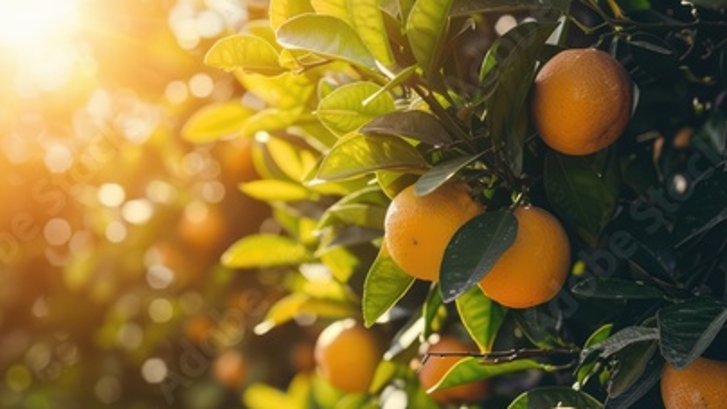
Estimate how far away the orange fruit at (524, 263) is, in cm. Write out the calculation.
Opposite edges: (551, 214), (505, 307)
True span ≈ 7.3 cm
Span in the image = √((551 − 505)² + (307 − 214)²) = 104 px
Focal length ≈ 1970 px
Depth = focal length × true span / span in the image = 1970 × 7.3 / 104 = 138.3 cm
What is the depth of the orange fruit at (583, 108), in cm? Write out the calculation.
Opposite edges: (583, 48), (583, 156)
True span ≈ 7.5 cm
Span in the image = 156 − 48 = 108 px
Depth = focal length × true span / span in the image = 1970 × 7.5 / 108 = 136.8 cm
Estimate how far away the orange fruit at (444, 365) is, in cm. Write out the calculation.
Opposite edges: (420, 382), (488, 382)
True span ≈ 5.5 cm
Span in the image = 488 − 420 = 68 px
Depth = focal length × true span / span in the image = 1970 × 5.5 / 68 = 159.3 cm
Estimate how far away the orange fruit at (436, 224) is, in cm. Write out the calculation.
Opposite edges: (463, 183), (405, 273)
True span ≈ 7.5 cm
Span in the image = √((463 − 405)² + (273 − 183)²) = 107 px
Depth = focal length × true span / span in the image = 1970 × 7.5 / 107 = 138.1 cm
